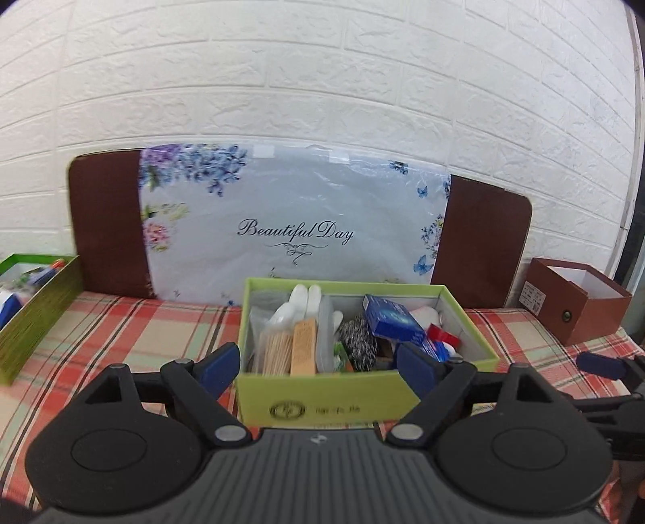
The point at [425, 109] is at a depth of 39.7 cm.
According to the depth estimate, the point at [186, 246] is 42.9 cm from the camera.
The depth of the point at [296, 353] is 28.2 cm.
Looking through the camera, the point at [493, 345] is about 42.6 cm away.
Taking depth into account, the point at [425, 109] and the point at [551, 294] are 42.5 cm apart.
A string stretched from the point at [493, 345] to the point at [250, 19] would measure 63.6 cm.
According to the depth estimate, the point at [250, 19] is 31.1 cm from the camera.
